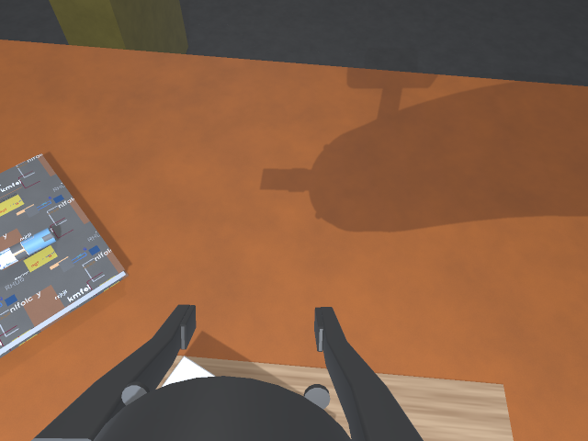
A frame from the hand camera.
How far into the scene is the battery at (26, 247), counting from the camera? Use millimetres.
386 millimetres or so.
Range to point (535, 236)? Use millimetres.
About 437 millimetres from the camera.
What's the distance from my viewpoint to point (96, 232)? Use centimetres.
About 41.1 centimetres.
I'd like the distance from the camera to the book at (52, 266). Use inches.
It's about 15.4 inches away.
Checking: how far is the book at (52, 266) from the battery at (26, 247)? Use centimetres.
Approximately 2.8 centimetres.
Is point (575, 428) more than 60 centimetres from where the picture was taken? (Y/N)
N
